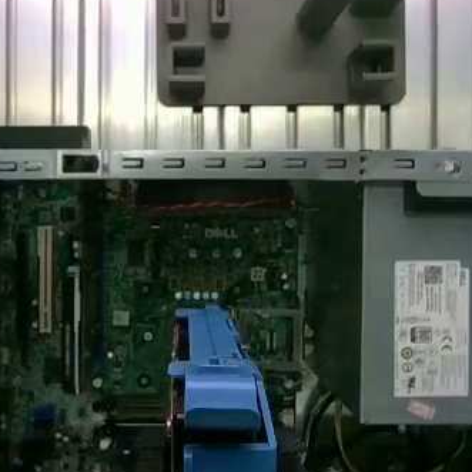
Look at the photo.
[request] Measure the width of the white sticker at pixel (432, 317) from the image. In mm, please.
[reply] 43 mm
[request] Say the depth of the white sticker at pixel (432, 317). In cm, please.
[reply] 32.2 cm
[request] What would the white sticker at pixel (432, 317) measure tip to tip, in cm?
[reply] 7.8 cm
